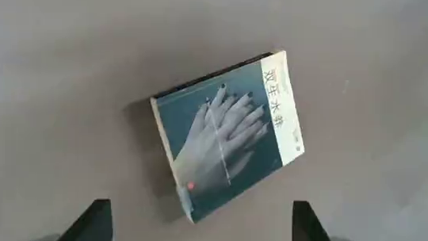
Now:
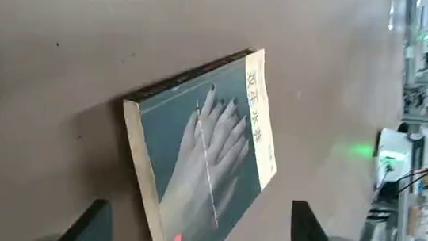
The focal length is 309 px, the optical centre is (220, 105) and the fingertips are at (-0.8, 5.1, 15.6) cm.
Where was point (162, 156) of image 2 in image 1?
[175, 132]
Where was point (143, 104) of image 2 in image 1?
[160, 99]
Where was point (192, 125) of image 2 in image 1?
[202, 113]
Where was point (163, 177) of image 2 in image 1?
[176, 145]
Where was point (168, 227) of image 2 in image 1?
[182, 176]
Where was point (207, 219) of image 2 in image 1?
[219, 177]
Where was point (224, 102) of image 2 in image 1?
[237, 96]
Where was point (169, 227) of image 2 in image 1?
[182, 177]
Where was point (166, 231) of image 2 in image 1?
[181, 178]
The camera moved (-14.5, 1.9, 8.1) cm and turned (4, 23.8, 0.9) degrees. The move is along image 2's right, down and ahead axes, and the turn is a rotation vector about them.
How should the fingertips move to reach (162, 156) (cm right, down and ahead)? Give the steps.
Same point in image 1: (175, 132)
Lens distortion: small
With the camera's turn undone = (175, 132) rotated by (-4, -23.8, -0.9) degrees = (26, 163)
Disparity in x = 26 − 162 = -136 px
Pixels from centre = 26 − 220 = -194 px
Depth = (focal length × move right − pixels from centre × move ahead) ÷ disparity = (309 × (-14.5) − (-194) × 8.1) ÷ (-136) = (-4480.5 − (-1571.4)) ÷ (-136) = -2909.1 ÷ (-136) = 21.4 cm
Right of the camera = (x − centre x) × depth ÷ focal length = (162 − 220) × 21.4 ÷ 309 = -4.0 cm
Down from the camera = (y − centre y) × depth ÷ focal length = (156 − 105) × 21.4 ÷ 309 = 3.5 cm
Offset = (right, down, depth) − fingertips = (-4.0, 3.5, 21.4) − (-0.8, 5.1, 15.6) = (-3.2, -1.6, 5.8) cm
Between the fingers? no
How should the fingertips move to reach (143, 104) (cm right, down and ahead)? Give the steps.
Same point in image 1: (160, 99)
Lens distortion: small
With the camera's turn undone = (160, 99) rotated by (-4, -23.8, -0.9) degrees = (5, 124)
Disparity in x = 5 − 143 = -138 px
Pixels from centre = 5 − 220 = -215 px
Depth = (focal length × move right − pixels from centre × move ahead) ÷ disparity = (309 × (-14.5) − (-215) × 8.1) ÷ (-138) = (-4480.5 − (-1741.5)) ÷ (-138) = -2739 ÷ (-138) = 19.8 cm
Right of the camera = (x − centre x) × depth ÷ focal length = (143 − 220) × 19.8 ÷ 309 = -4.9 cm
Down from the camera = (y − centre y) × depth ÷ focal length = (104 − 105) × 19.8 ÷ 309 = -0.1 cm
Offset = (right, down, depth) − fingertips = (-4.9, -0.1, 19.8) − (-0.8, 5.1, 15.6) = (-4.1, -5.2, 4.2) cm
Between the fingers? no
